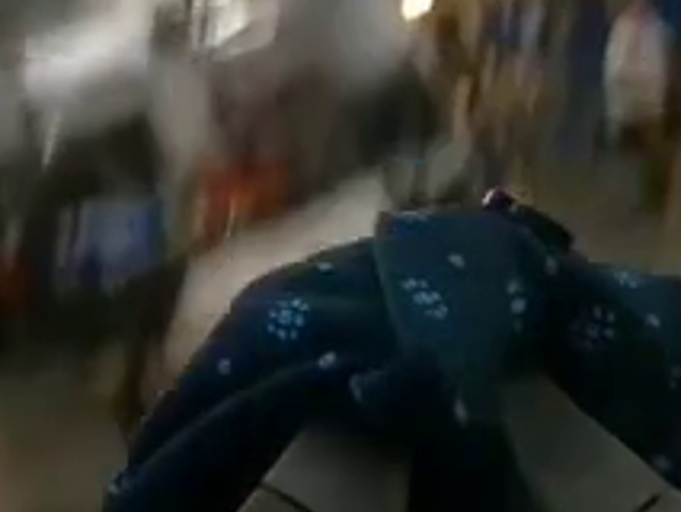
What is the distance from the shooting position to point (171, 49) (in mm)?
4166

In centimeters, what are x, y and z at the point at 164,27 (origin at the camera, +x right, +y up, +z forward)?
(-71.1, 92.5, 417.0)

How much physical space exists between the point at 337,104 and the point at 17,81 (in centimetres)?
128.4

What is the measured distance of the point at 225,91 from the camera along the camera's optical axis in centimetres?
418.9

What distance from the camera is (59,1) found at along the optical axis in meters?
4.13

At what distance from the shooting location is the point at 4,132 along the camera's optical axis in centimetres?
408.2

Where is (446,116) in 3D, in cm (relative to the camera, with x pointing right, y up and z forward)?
(43.5, 57.5, 427.2)

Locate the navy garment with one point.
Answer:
(477, 302)

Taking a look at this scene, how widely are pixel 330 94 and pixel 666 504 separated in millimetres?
4218

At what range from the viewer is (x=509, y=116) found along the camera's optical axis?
14.074 feet

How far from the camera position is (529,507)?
0.245 ft

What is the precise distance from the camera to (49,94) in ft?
13.53

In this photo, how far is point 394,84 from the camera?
426.3 centimetres
